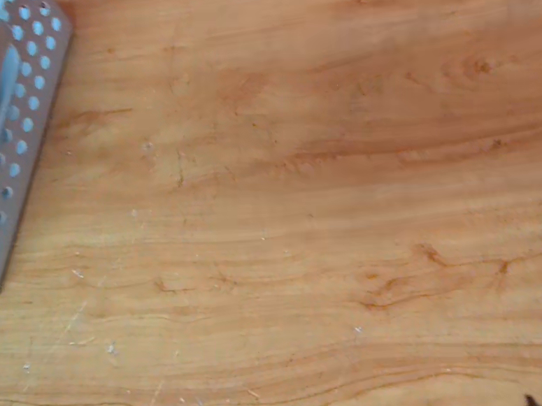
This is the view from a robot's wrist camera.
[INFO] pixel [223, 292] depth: 28.4 cm
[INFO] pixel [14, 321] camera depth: 29.9 cm
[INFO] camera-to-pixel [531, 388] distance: 24.5 cm
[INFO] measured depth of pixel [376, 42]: 31.8 cm
